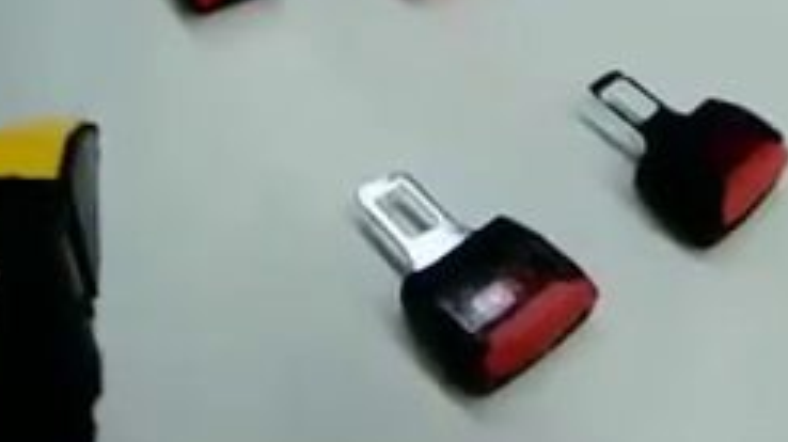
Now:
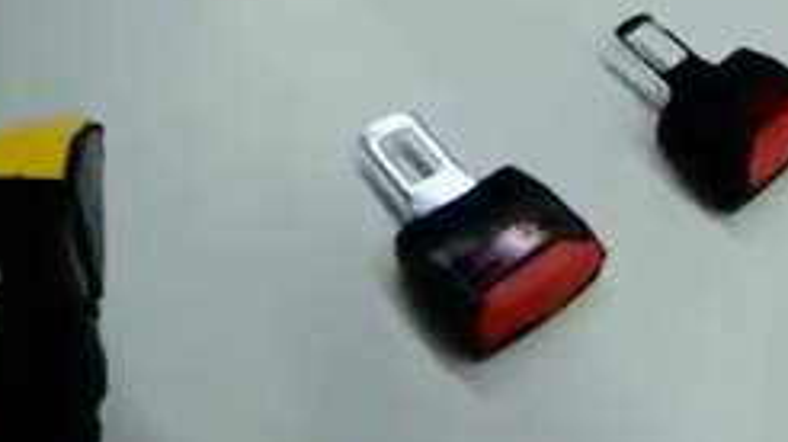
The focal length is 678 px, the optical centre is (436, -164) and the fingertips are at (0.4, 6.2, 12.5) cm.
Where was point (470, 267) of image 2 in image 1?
[471, 310]
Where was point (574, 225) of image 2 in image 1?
[567, 267]
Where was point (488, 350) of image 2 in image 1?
[491, 386]
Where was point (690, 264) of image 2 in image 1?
[673, 299]
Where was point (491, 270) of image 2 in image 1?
[492, 311]
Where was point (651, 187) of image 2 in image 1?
[632, 230]
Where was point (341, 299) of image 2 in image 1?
[345, 346]
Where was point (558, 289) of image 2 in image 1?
[555, 327]
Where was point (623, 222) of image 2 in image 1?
[609, 263]
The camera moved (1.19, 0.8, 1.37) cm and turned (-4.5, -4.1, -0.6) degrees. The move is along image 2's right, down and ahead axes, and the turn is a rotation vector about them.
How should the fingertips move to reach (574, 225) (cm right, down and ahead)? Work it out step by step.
Match in image 1: (567, 267)
Lens distortion: significant, but it mostly cancels in the depth
With the camera's turn undone = (567, 267) rotated by (4.5, 4.1, 0.6) degrees = (607, 203)
Parallax in x = 607 − 574 = 33 px
Pixels from centre = 607 − 436 = 171 px
Depth = (focal length × move right − pixels from centre × move ahead) / parallax = (678 × 1.19 − 171 × 1.37) / 33 = (806.82 − 234.27) / 33 = 572.55 / 33 = 17.3 cm
Right of the camera ≈ 4.1 cm
Down from the camera ≈ 11.4 cm
From the fingertips = (right, down, depth) − fingertips = (4.1, 11.4, 17.3) − (0.4, 6.2, 12.5) = (3.7, 5.2, 4.8) cm
Between the fingers? no
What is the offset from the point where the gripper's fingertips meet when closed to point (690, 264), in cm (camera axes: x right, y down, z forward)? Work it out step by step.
Match in image 1: (673, 299)
Lens distortion: too large to triangulate
Estimated depth ≈ 17.6 cm
Right of the camera ≈ 8.2 cm
Down from the camera ≈ 13.8 cm
From the fingertips = (right, down, depth) − fingertips = (8.2, 13.8, 17.6) − (0.4, 6.2, 12.5) = (7.8, 7.6, 5.1) cm
Between the fingers? no
